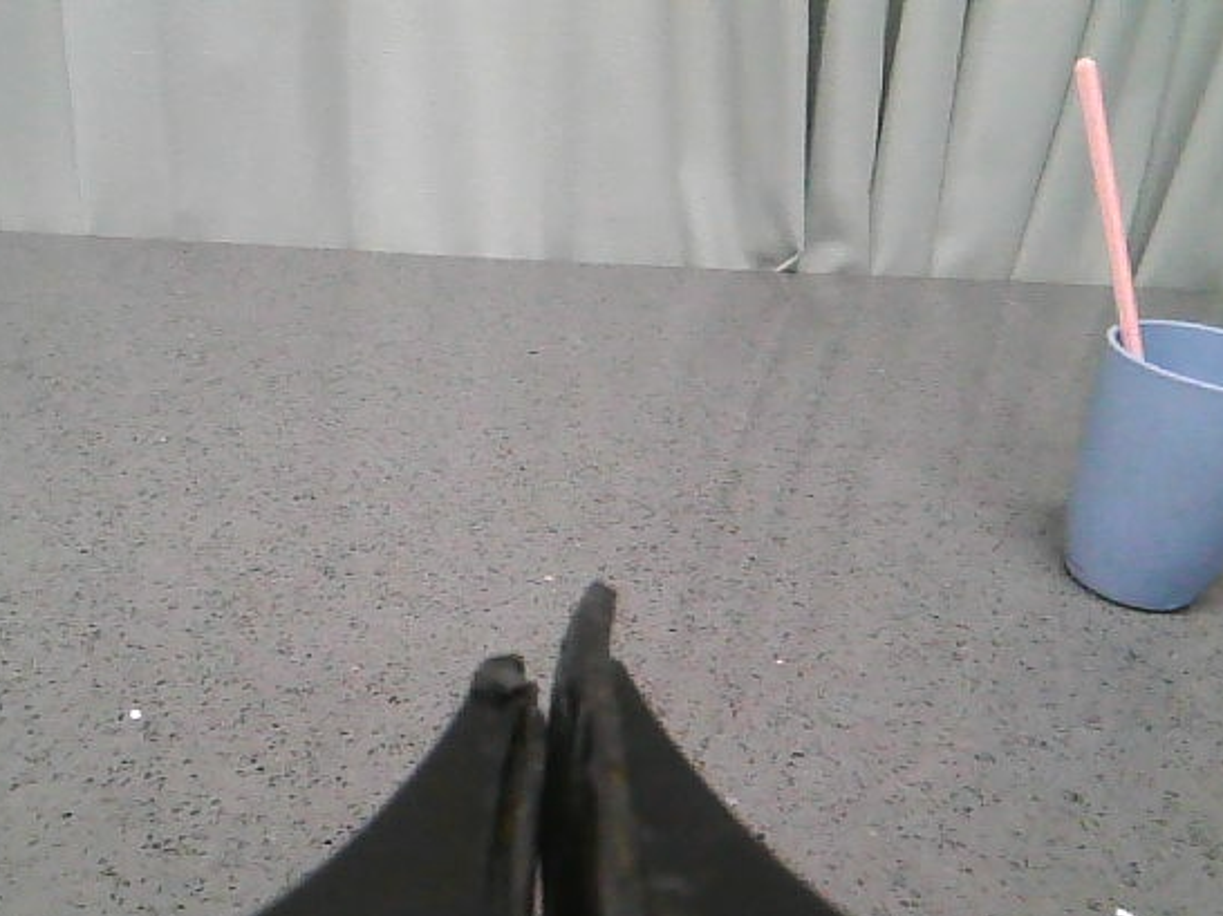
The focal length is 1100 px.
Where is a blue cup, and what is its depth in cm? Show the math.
Location: (1177, 471)
Edges: (1146, 608), (1209, 328)
Size in pixels = √((1209 − 1146)² + (608 − 328)²) = 287 px
Real size ≈ 11.9 cm
Depth = focal length × real size ÷ size in pixels = 1100 × 11.9 ÷ 287 = 45.6 cm
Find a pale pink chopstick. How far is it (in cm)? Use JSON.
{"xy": [1087, 77], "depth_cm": 43.8}
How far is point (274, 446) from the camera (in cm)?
53.3
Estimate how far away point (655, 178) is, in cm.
81.6
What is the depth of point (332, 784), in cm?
34.0
